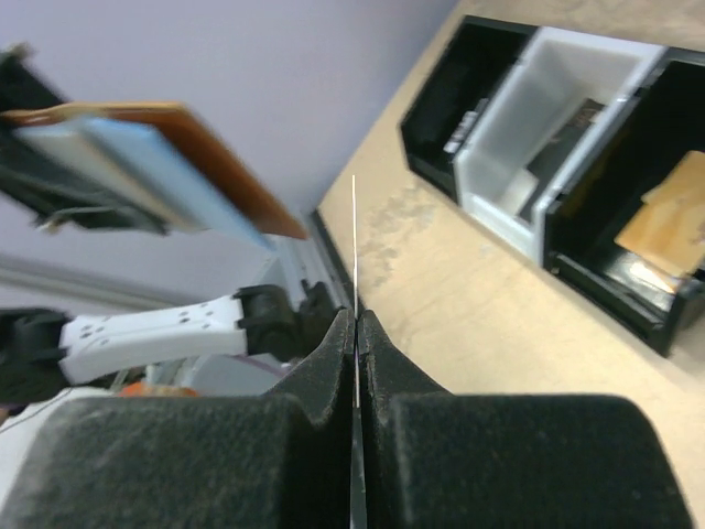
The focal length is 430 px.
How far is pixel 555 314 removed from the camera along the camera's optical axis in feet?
1.29

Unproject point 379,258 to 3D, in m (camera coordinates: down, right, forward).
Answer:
(-0.017, 0.028, 0.609)

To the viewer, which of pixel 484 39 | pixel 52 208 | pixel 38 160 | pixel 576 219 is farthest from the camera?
pixel 484 39

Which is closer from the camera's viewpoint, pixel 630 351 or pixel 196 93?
pixel 630 351

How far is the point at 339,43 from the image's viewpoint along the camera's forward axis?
644 millimetres

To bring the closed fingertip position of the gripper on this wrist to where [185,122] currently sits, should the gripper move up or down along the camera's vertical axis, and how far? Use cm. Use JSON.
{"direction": "up", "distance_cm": 8.3}

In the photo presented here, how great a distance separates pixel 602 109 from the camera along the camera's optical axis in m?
0.39

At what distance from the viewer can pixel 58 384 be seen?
0.47 metres

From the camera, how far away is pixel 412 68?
2.210 ft

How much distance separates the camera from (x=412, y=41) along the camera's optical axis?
672 mm

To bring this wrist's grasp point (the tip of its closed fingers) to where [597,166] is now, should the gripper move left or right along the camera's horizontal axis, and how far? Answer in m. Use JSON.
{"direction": "right", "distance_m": 0.182}

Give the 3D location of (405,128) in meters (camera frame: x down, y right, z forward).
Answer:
(-0.170, 0.055, 0.519)

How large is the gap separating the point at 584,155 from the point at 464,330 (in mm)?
214

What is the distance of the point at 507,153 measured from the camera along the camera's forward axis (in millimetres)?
439

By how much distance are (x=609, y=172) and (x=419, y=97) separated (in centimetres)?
24.6

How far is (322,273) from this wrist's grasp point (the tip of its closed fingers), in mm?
559

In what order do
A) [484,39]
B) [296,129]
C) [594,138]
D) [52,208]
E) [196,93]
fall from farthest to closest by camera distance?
[296,129]
[196,93]
[484,39]
[594,138]
[52,208]

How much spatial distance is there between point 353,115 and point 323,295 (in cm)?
30.8

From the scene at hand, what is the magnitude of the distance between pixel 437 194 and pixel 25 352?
0.50m

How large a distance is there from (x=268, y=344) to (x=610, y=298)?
379mm

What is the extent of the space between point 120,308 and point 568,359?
0.75 meters

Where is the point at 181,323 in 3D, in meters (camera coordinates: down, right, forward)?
(0.063, -0.212, 0.512)

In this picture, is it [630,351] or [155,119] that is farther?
[630,351]

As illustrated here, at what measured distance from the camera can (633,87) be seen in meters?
0.31

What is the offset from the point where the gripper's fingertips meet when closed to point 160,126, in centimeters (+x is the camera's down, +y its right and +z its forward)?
(-8.3, -9.1, 4.9)

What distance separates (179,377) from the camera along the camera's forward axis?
1.04 m

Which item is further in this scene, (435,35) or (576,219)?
(435,35)
